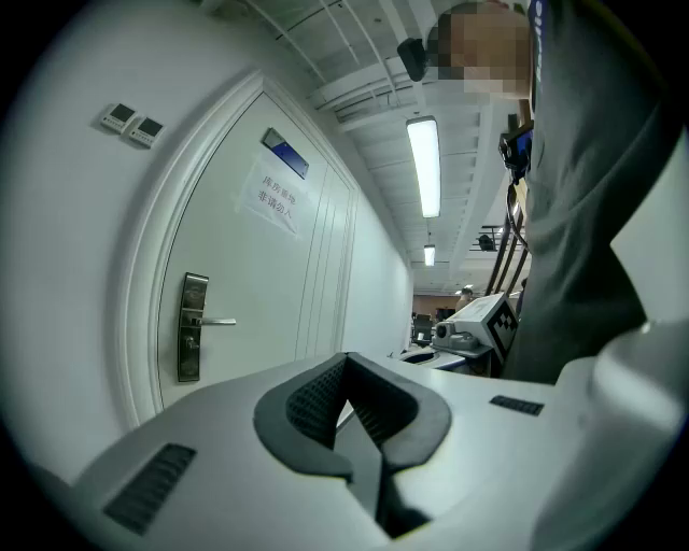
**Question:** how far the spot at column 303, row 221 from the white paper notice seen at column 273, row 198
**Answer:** 19.3 centimeters.

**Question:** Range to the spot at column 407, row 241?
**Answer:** 315.7 centimeters.

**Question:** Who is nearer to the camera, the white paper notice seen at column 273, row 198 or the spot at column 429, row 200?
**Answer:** The white paper notice seen at column 273, row 198.

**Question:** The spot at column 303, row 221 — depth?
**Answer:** 78.5 centimeters.

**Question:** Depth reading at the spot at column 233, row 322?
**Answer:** 43.6 centimeters.

